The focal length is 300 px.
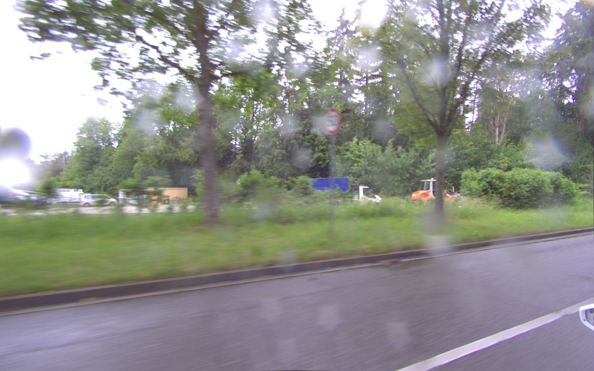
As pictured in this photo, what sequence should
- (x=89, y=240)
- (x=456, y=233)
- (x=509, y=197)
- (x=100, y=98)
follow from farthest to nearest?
(x=509, y=197)
(x=100, y=98)
(x=456, y=233)
(x=89, y=240)

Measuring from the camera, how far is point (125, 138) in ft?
179

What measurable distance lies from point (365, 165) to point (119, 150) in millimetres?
43029

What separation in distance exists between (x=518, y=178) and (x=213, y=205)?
69.2ft

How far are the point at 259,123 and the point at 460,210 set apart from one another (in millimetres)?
38219

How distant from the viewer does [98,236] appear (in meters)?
6.31

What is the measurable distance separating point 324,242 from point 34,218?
6.71m

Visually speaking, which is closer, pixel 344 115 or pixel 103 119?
pixel 344 115

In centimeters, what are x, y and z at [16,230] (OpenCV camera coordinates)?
(-604, 88, 652)

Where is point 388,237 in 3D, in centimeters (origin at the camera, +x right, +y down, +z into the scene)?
(205, 110, 702)

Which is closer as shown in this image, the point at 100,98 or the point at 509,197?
the point at 100,98

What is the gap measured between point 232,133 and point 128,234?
43290 millimetres

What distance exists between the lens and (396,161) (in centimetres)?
3588

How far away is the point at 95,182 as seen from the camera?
53152 mm

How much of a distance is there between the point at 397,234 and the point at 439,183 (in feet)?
18.3

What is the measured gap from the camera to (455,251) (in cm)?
774

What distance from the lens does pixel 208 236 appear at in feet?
21.8

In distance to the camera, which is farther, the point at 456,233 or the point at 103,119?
the point at 103,119

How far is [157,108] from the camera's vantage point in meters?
11.1

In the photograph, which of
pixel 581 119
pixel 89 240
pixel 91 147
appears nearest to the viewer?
pixel 89 240

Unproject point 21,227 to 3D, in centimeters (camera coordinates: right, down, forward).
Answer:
(-600, 83, 657)

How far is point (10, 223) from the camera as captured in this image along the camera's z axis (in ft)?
21.2

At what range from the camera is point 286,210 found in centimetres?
943
